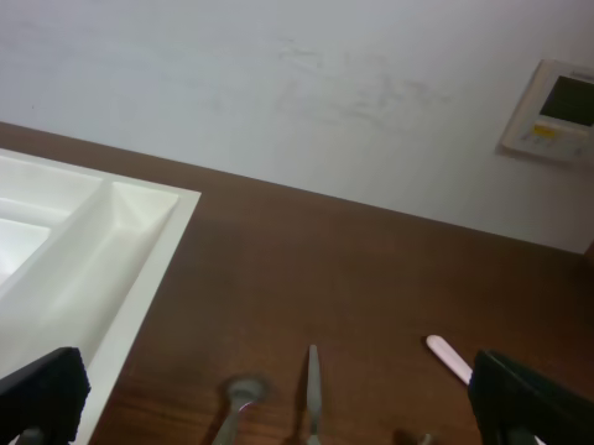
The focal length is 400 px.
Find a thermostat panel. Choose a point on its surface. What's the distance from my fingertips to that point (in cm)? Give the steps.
Where the fingertips would meet: pixel (272, 368), depth ≈ 9.5 cm
Thermostat panel: pixel (574, 110), depth ≈ 55.7 cm
Forward = object depth - fingertip depth = 55.7 - 9.5 = 46.2 cm
Right of the fingertips ≈ 42.2 cm
Down from the fingertips ≈ -19.0 cm
Distance = √(forward² + right² + down²) = √(46.2² + 42.2² + (-19.0)²) = 65.4 cm
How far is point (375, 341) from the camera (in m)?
0.368
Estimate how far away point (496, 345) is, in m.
0.403
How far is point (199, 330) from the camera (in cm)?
33.2
